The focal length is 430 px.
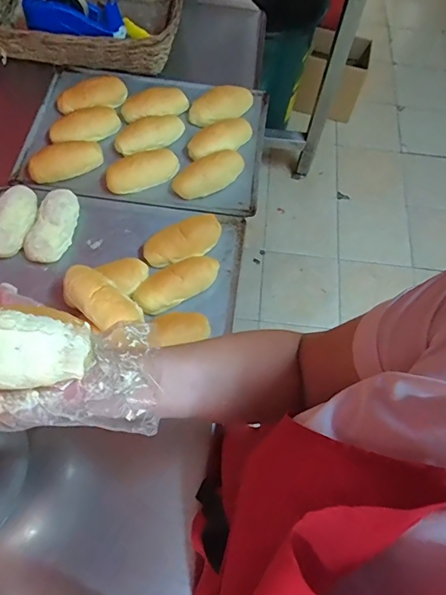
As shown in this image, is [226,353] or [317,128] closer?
[226,353]

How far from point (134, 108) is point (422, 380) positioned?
2.602 feet

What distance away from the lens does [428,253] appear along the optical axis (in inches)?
66.09

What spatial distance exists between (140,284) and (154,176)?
23.7cm

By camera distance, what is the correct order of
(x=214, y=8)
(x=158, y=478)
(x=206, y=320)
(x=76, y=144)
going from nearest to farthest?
(x=158, y=478) → (x=206, y=320) → (x=76, y=144) → (x=214, y=8)

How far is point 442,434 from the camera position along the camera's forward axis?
0.215 meters

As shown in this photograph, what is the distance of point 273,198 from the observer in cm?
177.8

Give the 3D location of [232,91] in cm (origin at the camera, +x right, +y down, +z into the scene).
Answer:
(1.9, -41.8, 86.4)

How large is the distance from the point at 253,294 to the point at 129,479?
40.99 inches

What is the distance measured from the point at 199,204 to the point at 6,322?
0.509m

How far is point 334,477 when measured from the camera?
9.52 inches

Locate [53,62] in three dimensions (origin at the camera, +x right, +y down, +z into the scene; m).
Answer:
(-0.363, -0.501, 0.908)

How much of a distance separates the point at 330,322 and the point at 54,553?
1.221 m

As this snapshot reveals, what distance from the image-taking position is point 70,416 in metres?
0.351

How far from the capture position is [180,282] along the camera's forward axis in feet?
2.210

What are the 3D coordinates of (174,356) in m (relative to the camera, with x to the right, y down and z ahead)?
(-0.045, 0.056, 0.400)

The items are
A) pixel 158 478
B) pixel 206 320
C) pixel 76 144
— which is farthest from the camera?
pixel 76 144

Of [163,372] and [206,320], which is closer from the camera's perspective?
[163,372]

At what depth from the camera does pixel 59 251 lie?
71.9 centimetres

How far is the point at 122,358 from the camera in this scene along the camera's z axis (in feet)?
1.255

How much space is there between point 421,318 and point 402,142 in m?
1.883

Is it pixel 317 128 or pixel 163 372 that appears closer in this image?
pixel 163 372

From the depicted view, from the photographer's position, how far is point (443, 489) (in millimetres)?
199
